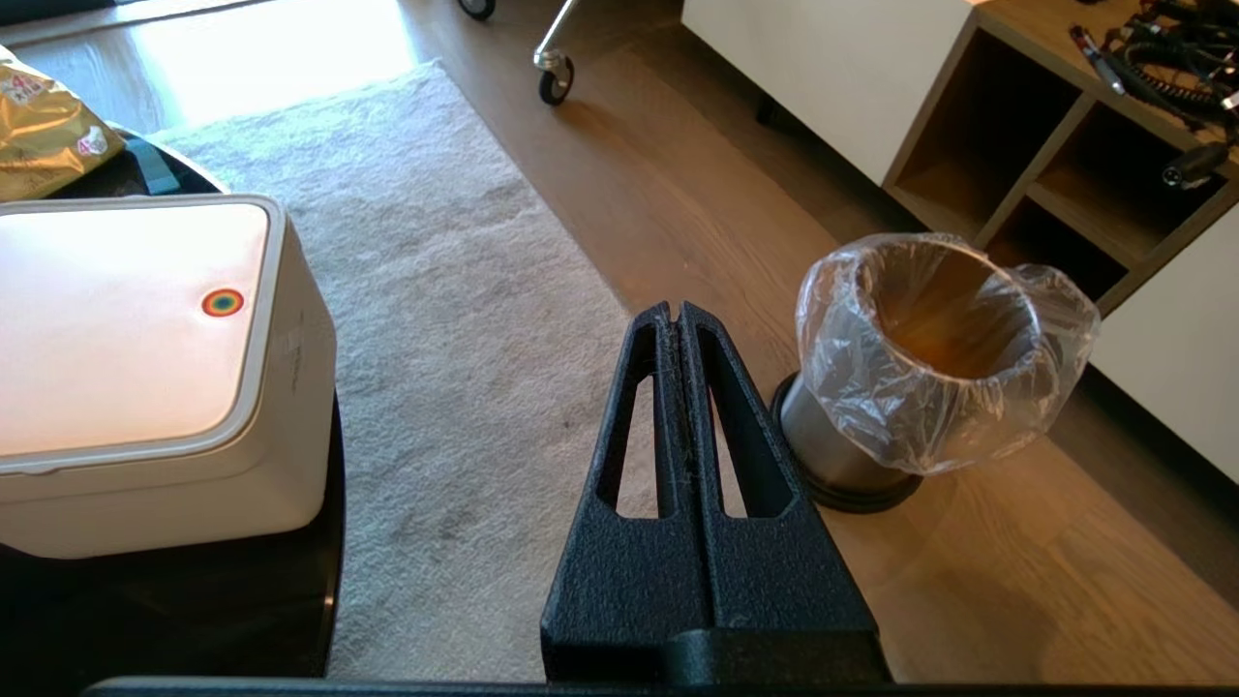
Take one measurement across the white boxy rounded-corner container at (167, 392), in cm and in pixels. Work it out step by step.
Real size ≈ 17.3 cm
Opposite edges: (167, 197), (167, 546)
Apparent size = 546 - 197 = 349 px
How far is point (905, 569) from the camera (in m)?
0.822
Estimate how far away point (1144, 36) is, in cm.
75.3
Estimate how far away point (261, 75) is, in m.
1.354
